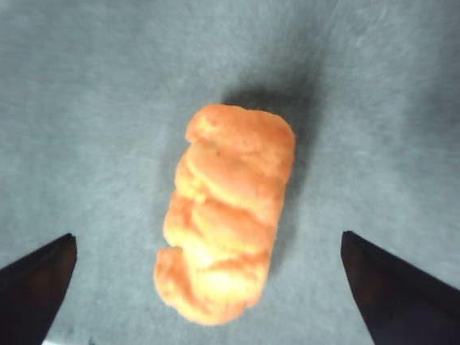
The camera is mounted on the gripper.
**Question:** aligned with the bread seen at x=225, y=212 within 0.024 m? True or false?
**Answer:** True

